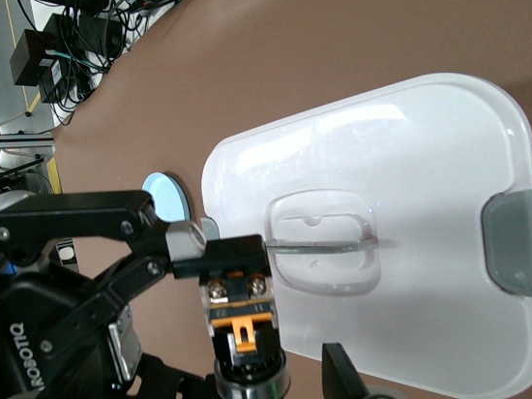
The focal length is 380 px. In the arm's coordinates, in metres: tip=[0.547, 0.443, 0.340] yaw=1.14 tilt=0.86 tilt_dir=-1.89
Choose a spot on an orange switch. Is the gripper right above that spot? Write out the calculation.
Orange switch: pixel (244, 322)
Going straight down, the gripper lands at: (214, 349)
Gap right in the image ≈ 0.015 m
Gap up in the image ≈ 0.018 m
Image right, in the arm's axes = (cos(yaw), sin(yaw)) = (cos(1.14), sin(1.14)) = (0.418, 0.909)
Image up, in the arm's axes = (-sin(yaw), cos(yaw)) = (-0.909, 0.418)
Move = gap right * image right + gap up * image up = 0.015 * (0.418, 0.909) + 0.018 * (-0.909, 0.418) = (-0.010, 0.021) m
Target = tip + move = (0.547, 0.443) + (-0.010, 0.021) = (0.537, 0.464) m
Distance to move = sqrt((-0.010)^2 + 0.021^2) = 0.023 m
Lined up (within 0.02 m)? 0.023 >= 0.02, so no
